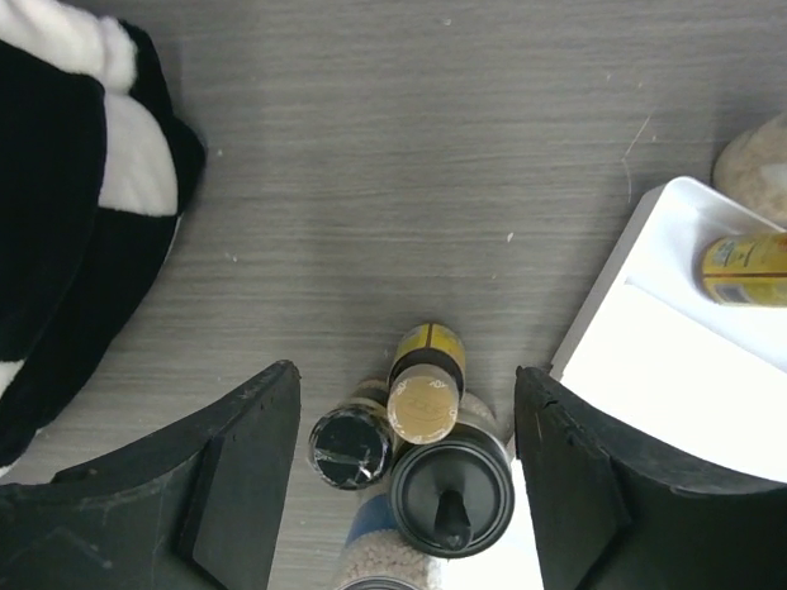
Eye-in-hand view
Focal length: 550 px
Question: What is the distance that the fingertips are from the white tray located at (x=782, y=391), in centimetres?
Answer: 31.8cm.

